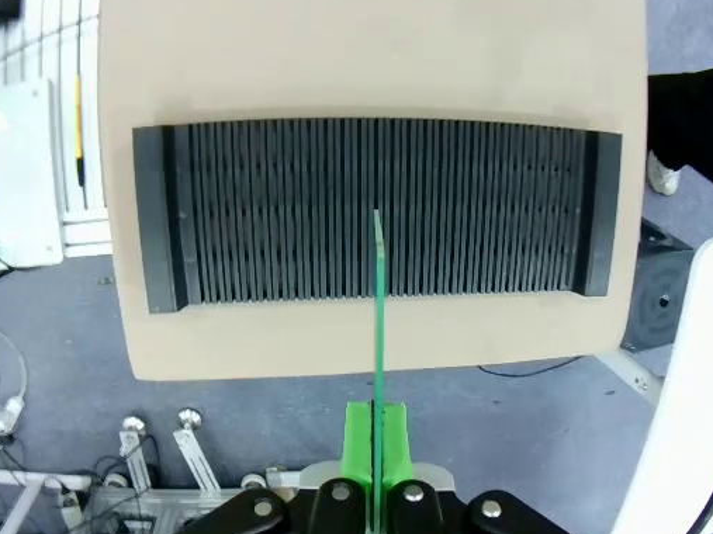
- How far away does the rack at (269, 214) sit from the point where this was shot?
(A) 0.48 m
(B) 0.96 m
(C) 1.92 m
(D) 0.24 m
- A
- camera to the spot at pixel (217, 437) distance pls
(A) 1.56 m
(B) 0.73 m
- A
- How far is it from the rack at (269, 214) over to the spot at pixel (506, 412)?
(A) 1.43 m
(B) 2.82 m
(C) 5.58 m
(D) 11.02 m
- A
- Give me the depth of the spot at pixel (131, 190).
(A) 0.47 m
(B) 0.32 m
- A
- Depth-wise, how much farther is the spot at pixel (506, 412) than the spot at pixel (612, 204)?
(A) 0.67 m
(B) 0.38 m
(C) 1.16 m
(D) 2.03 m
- C
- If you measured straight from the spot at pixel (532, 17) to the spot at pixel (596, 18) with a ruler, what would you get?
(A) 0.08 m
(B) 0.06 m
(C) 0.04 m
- A
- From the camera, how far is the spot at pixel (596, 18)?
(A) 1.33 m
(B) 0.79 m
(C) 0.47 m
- C
